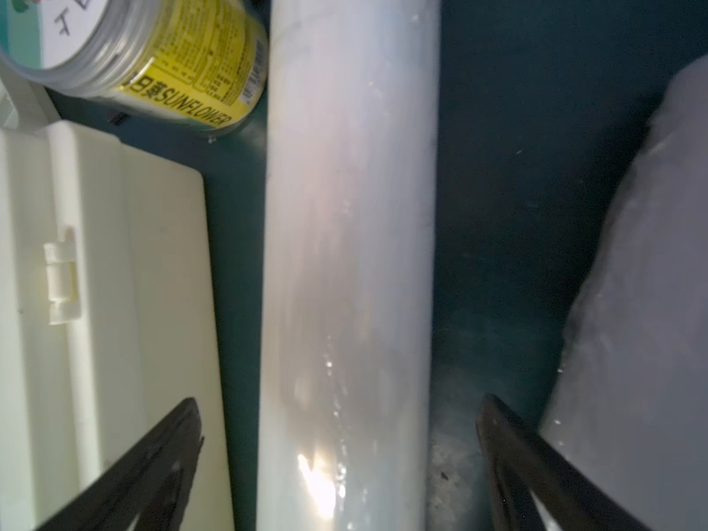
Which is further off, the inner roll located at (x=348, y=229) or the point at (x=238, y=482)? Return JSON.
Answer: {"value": "point at (x=238, y=482)"}
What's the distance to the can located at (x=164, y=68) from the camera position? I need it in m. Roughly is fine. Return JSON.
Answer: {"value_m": 0.12}
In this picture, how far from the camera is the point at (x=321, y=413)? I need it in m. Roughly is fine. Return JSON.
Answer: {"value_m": 0.10}
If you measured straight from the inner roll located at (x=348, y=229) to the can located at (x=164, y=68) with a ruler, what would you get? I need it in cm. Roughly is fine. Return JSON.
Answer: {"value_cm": 10}
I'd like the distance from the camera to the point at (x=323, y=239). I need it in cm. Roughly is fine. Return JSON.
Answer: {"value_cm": 10}
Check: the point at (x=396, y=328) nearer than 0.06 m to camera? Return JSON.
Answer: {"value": false}
